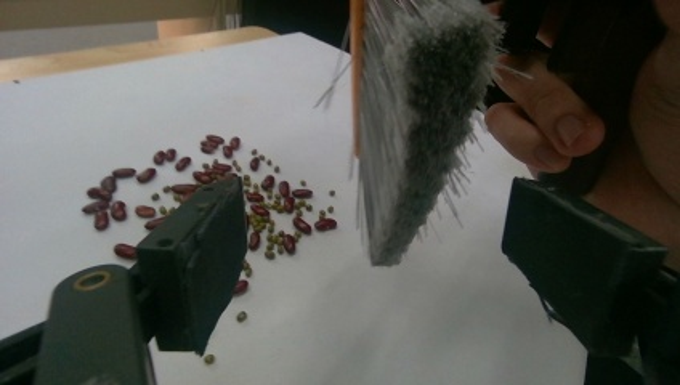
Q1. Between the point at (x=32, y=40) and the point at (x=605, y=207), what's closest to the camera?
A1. The point at (x=605, y=207).

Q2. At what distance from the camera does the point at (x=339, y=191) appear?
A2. About 11.4 in.

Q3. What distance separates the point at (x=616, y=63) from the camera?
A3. About 5.0 in.

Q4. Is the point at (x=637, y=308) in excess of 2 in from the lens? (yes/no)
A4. Yes.

